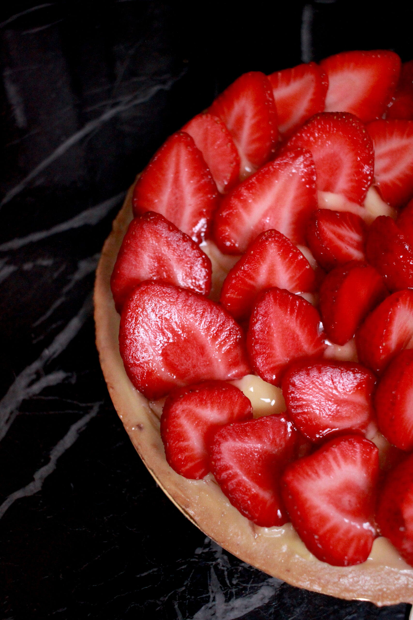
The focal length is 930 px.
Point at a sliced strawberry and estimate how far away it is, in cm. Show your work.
Location: (177, 340)
Endpoints: (120, 325), (245, 357)
Size in the image = sqrt((245 - 120)^2 + (357 - 325)^2) = 129 px
Actual size ≈ 4.1 cm
Depth = focal length * actual size / size in the image = 930 * 4.1 / 129 = 29.6 cm
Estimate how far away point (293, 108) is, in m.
0.34
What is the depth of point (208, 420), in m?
0.28
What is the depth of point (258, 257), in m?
0.30
